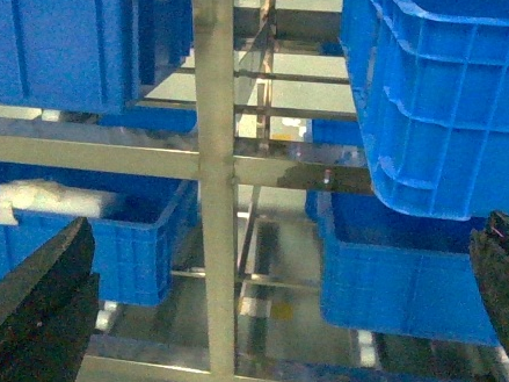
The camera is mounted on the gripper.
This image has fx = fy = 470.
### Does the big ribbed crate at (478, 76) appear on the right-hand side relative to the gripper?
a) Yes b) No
a) Yes

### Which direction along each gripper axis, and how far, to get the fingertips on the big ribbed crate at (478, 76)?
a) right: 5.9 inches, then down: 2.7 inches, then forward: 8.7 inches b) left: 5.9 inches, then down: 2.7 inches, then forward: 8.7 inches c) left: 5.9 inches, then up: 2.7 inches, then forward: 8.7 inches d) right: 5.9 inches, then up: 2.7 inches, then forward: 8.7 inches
a) right: 5.9 inches, then down: 2.7 inches, then forward: 8.7 inches

